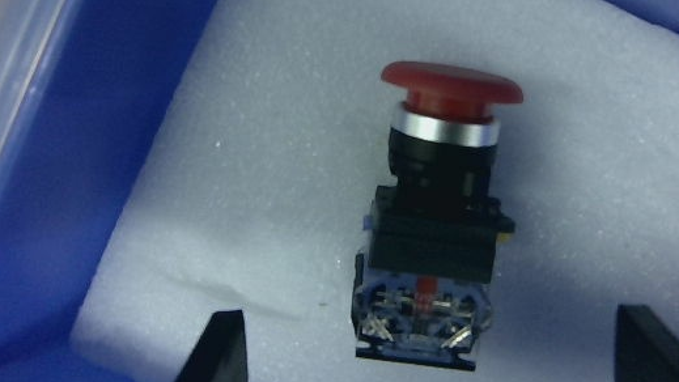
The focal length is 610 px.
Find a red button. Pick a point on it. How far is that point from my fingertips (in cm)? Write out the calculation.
Where the fingertips would meet: at (426, 323), depth ≈ 16.0 cm
Red button: at (444, 90), depth ≈ 15.3 cm
Forward = object depth − fingertip depth = 15.3 − 16.0 = -0.7 cm
Right of the fingertips ≈ 0.4 cm
Down from the fingertips ≈ -6.1 cm
Distance = √(forward² + right² + down²) = √((-0.7)² + 0.4² + (-6.1)²) = 6.2 cm
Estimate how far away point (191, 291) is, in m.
0.189
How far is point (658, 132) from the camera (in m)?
0.184
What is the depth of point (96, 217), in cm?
18.0
